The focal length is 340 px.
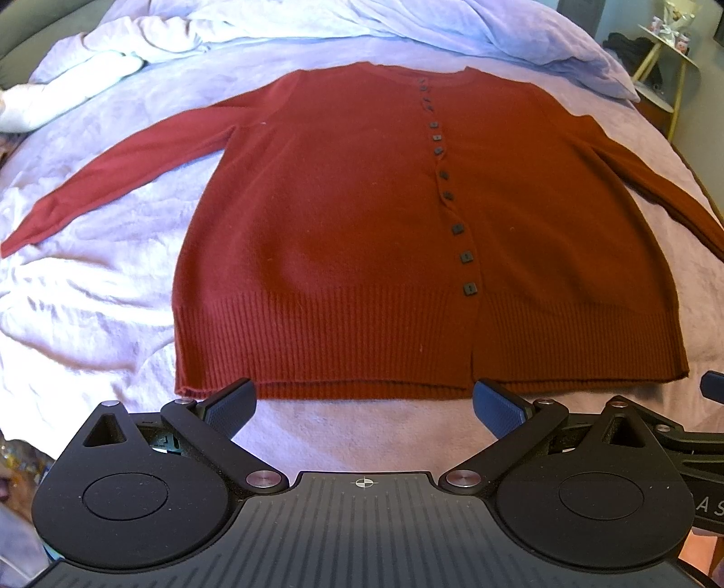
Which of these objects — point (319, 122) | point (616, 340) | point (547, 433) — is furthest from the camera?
point (319, 122)

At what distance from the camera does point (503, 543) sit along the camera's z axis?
0.042 meters

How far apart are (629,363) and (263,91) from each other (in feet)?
1.862

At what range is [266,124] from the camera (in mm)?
362

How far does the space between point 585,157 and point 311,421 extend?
433 millimetres

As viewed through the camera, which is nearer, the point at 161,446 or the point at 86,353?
the point at 161,446

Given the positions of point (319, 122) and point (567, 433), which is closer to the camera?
point (567, 433)

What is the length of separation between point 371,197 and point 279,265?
104 millimetres

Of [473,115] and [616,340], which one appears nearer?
[616,340]

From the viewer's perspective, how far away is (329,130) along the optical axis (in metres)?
0.348

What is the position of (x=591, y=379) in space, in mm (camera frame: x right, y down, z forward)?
(180, 63, 217)

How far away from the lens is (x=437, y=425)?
21.7 cm

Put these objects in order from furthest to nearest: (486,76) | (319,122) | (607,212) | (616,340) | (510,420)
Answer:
(486,76) > (319,122) > (607,212) > (616,340) > (510,420)

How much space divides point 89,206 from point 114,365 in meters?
0.229

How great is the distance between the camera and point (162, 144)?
35.5 centimetres

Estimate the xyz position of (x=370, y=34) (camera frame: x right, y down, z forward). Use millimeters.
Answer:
(15, -575, 567)

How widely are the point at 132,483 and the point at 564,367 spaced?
0.872ft

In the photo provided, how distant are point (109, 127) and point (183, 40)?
0.338 metres

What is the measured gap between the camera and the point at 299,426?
0.216m

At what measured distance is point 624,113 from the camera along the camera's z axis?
18.00 inches

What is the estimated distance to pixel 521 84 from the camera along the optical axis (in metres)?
0.428

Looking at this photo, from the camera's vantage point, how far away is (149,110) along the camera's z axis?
0.440 m

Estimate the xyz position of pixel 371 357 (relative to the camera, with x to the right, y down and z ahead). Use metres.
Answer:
(0.005, 0.039, 0.229)
